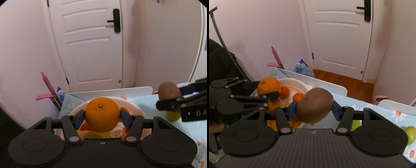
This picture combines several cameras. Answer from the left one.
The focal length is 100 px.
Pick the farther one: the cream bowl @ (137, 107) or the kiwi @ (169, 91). cream bowl
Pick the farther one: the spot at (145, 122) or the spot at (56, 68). spot at (56, 68)
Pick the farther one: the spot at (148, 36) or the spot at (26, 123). spot at (148, 36)
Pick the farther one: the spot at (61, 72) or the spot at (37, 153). spot at (61, 72)
